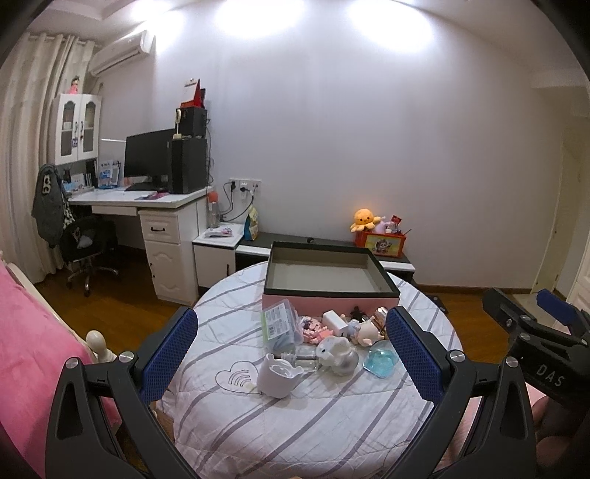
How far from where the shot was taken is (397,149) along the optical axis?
1407mm

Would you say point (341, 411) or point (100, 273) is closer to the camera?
point (341, 411)

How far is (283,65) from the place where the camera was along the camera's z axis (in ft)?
4.142

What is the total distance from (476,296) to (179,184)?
279.7cm

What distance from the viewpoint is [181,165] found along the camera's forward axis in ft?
4.134

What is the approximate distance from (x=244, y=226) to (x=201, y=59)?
1.439 meters

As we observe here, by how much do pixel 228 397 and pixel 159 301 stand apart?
4.779 feet

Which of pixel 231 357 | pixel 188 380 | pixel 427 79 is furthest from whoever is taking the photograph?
pixel 427 79

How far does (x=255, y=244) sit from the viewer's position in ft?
4.914

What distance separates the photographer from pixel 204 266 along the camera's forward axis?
4.765ft

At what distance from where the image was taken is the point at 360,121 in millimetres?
1370

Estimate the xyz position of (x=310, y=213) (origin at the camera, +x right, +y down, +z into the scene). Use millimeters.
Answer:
(153, -212, 1642)

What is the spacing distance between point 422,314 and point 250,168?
1448mm

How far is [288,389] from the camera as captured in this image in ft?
0.830

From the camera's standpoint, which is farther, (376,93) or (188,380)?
(376,93)

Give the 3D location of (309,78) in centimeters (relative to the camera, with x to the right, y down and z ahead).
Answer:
(14.0, -114.5, 128.8)

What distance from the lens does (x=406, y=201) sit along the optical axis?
5.039 ft
